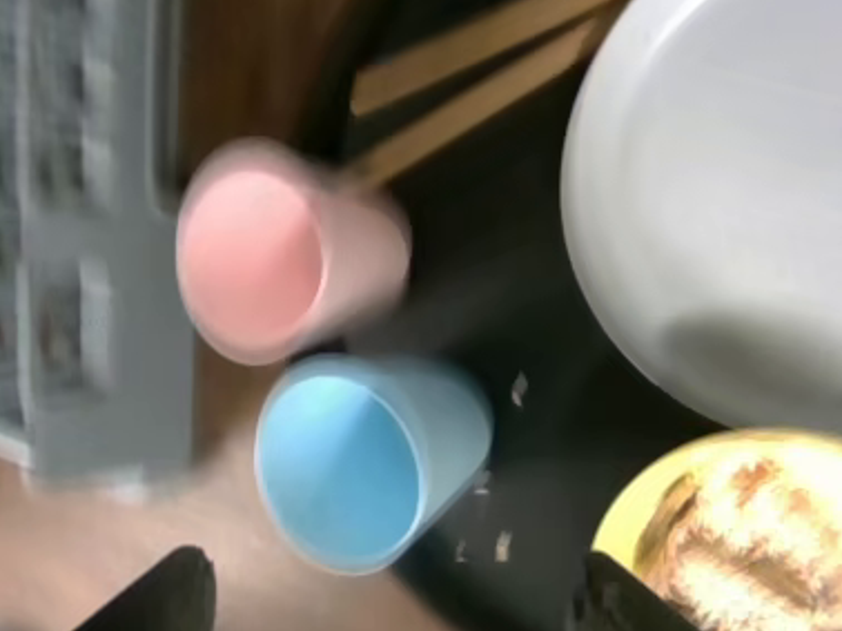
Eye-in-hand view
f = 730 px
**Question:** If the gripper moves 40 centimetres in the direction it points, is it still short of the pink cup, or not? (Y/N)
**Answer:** N

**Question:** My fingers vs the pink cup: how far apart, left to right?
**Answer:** 4.2 centimetres to the left

